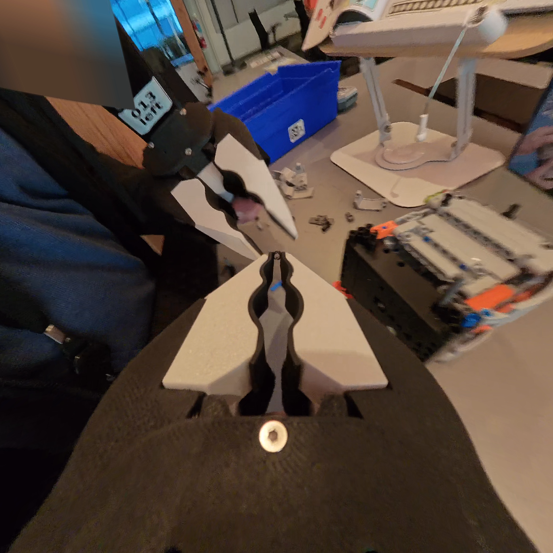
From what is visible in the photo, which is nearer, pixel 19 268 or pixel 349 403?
pixel 349 403

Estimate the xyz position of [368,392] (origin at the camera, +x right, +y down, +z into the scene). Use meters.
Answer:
(0.025, 0.031, 0.062)

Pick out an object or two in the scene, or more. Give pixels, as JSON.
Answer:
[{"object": "small black pin", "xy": [277, 255]}]

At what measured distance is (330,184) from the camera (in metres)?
0.412

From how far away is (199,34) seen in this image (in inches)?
157.47

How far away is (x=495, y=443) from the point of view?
0.558ft

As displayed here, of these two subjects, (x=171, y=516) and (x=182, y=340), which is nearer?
(x=171, y=516)

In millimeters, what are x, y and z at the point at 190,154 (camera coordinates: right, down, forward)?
(-71, -100, 191)

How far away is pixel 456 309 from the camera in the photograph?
5.46 inches

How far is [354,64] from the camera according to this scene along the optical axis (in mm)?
3780

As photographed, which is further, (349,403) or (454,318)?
(454,318)

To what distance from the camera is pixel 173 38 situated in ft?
14.251

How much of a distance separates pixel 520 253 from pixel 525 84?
520 millimetres

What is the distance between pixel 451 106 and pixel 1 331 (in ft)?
2.424

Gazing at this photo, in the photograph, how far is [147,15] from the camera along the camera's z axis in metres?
4.115

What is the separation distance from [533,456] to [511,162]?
0.340m

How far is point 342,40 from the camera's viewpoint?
31.0 centimetres

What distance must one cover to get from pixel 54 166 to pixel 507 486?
452 millimetres
